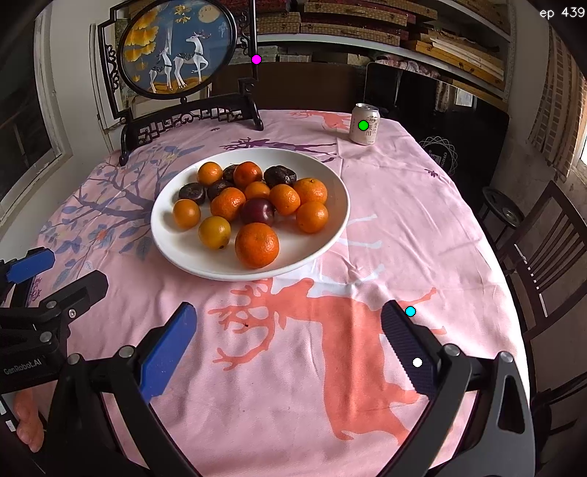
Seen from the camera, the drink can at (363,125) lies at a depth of 430 millimeters.
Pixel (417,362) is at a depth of 68 millimeters.
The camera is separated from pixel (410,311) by 193 millimeters.
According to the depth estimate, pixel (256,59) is 432 millimeters from the camera.
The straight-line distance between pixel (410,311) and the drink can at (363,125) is 401 millimeters.
